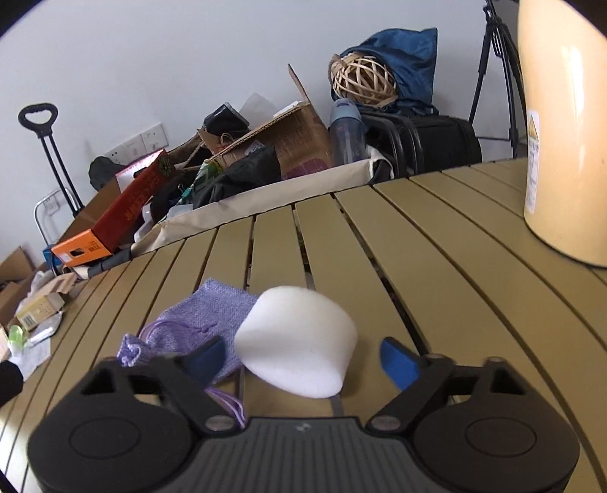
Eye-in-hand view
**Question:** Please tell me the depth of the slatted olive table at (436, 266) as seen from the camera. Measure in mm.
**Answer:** 214 millimetres

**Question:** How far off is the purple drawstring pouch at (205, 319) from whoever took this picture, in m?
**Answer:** 0.208 metres

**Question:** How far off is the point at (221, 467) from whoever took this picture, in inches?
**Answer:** 1.5 inches

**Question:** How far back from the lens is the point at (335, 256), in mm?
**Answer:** 270 millimetres

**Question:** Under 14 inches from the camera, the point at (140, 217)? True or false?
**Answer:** False

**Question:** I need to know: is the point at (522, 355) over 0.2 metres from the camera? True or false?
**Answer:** False

